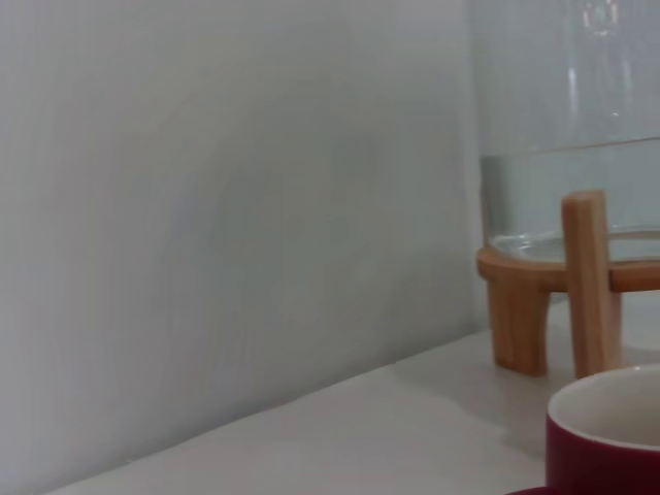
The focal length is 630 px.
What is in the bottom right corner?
It is a cup that is dark red outside and white inside.
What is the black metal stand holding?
The stand is actually wooden, and it holds a clear glass container with water in it.
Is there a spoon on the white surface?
No, there isn't.
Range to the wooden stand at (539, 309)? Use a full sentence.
The estimated depth of the wooden stand at (539, 309) from the camera is 43.6 cm.
